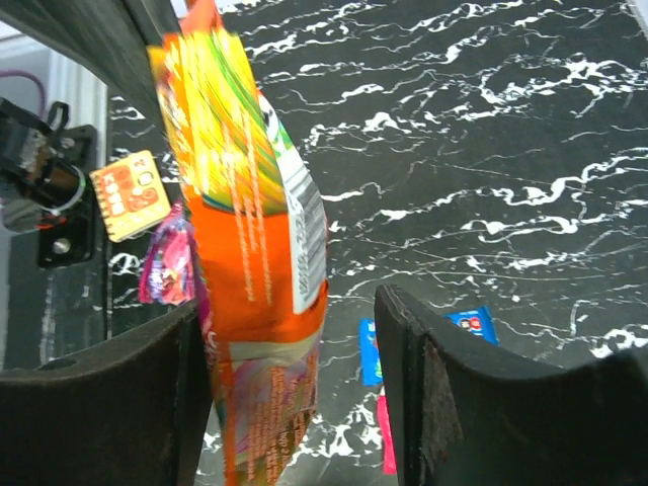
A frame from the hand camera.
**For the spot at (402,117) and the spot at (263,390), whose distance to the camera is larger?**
The spot at (402,117)

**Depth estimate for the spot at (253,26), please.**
22.5 inches

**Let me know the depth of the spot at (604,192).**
17.1 inches

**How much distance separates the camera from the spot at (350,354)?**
16.1 inches

